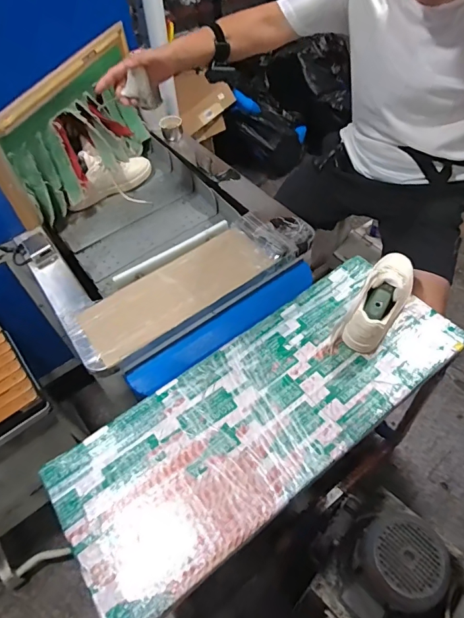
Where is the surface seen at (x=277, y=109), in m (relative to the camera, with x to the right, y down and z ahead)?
(0.266, -1.179, 2.381)

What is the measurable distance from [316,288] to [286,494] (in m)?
0.461

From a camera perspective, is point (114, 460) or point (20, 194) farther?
point (20, 194)

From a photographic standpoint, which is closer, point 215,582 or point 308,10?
point 308,10

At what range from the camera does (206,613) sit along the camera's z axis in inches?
46.94

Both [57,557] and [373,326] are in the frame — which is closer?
[373,326]

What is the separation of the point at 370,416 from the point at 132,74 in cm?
81.9

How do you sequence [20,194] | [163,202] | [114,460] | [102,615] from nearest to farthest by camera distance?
[102,615] < [114,460] < [20,194] < [163,202]

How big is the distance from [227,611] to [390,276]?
1.030 metres

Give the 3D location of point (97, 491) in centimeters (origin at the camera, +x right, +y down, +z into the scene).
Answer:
(-23.5, 31.6, 75.1)

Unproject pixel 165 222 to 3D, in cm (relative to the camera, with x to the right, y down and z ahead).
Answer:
(-18.3, -24.1, 113.7)

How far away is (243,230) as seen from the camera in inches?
39.64

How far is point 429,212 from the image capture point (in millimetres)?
1091

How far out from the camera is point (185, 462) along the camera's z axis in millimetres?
771

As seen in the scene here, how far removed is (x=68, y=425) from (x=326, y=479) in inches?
32.23

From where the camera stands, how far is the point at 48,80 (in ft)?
3.214

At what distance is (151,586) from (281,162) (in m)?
2.077

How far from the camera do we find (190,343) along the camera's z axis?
36.33 inches

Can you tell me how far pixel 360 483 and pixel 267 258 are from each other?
33.33 inches

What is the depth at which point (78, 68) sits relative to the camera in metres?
1.044

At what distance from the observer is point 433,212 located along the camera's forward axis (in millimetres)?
1087

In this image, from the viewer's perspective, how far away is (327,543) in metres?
1.294

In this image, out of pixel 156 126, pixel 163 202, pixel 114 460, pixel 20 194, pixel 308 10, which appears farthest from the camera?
pixel 156 126
